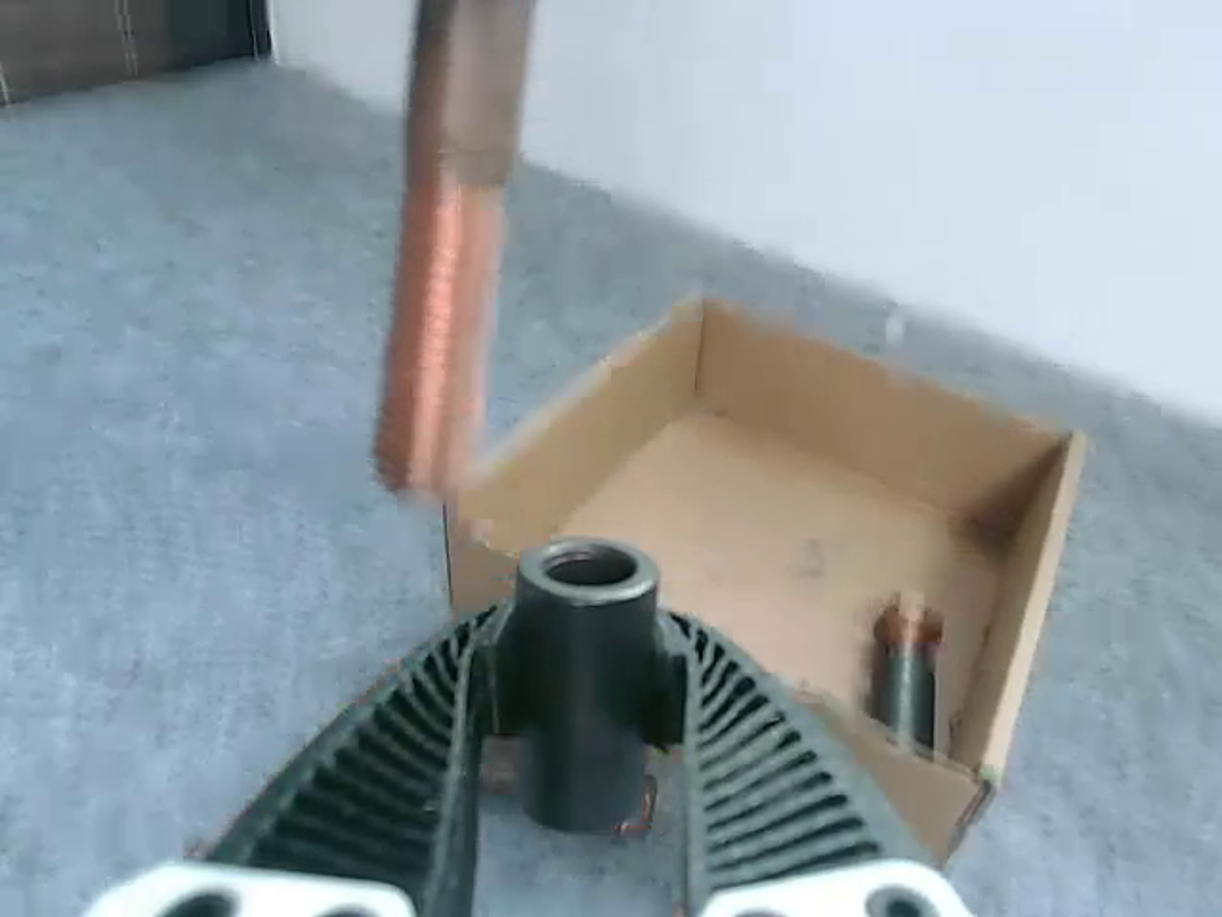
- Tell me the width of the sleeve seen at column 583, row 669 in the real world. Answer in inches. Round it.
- Around 1in across.
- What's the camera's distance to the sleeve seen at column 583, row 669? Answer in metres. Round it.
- 0.11m, roughly.
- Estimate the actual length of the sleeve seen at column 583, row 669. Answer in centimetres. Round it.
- I'd say 4cm.
